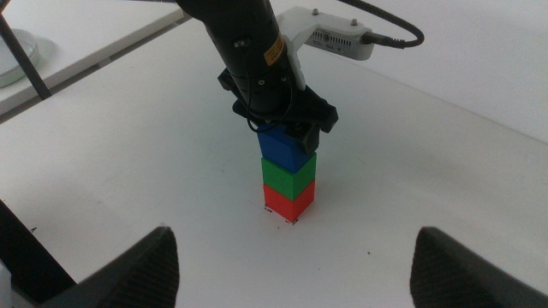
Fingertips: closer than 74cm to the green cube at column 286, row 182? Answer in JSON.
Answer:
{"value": true}
